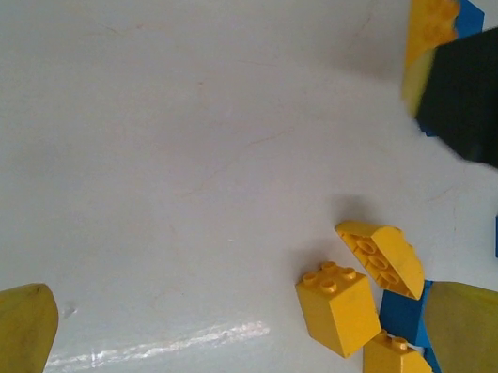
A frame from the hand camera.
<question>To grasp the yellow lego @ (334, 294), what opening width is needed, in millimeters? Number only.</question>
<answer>42</answer>
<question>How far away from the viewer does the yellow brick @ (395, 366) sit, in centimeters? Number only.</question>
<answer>24</answer>
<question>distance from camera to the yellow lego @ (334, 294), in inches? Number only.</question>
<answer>8</answer>
